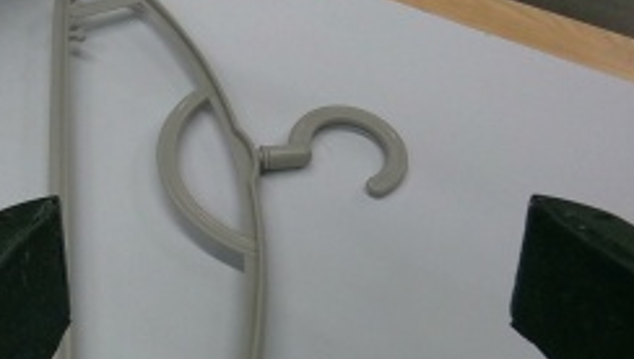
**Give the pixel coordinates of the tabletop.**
column 469, row 269

